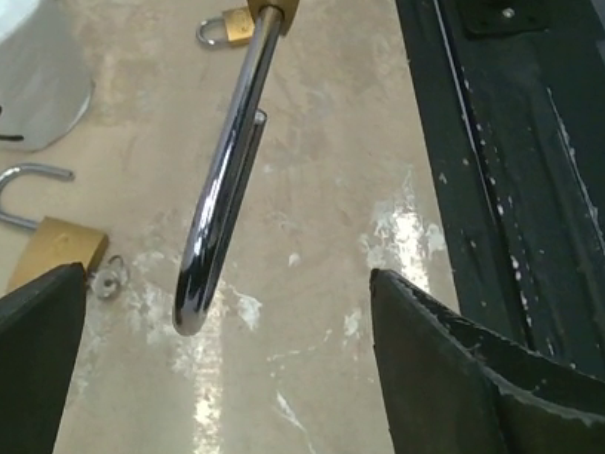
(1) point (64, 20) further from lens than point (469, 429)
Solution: Yes
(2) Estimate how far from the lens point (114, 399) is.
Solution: That's 37.1 centimetres.
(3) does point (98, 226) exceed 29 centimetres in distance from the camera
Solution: Yes
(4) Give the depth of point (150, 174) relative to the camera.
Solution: Point (150, 174) sits about 44.1 centimetres away.
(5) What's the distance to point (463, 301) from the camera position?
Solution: 39.9 centimetres, roughly.
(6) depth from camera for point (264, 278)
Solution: 40.5 centimetres.
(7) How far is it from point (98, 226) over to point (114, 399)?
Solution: roughly 12.7 centimetres
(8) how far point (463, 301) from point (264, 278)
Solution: 13.5 centimetres
